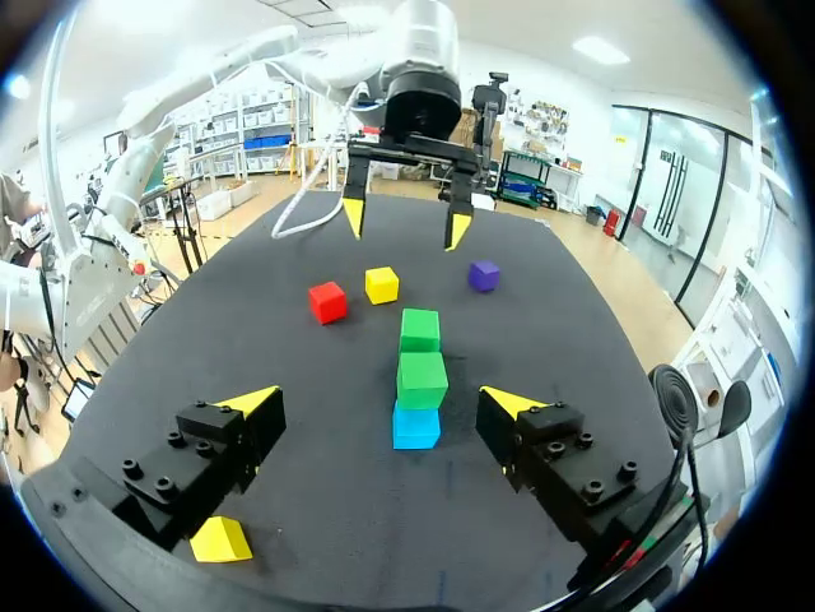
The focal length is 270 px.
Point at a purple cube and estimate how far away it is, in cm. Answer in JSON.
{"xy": [485, 274], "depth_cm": 33.5}
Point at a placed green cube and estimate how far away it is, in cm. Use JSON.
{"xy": [420, 376], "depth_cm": 16.9}
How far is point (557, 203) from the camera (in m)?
3.652
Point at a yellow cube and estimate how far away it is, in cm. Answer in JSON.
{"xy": [380, 279], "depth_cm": 30.6}
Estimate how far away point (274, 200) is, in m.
2.844
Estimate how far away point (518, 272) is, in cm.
40.0
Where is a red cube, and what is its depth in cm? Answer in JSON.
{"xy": [326, 298], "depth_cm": 27.1}
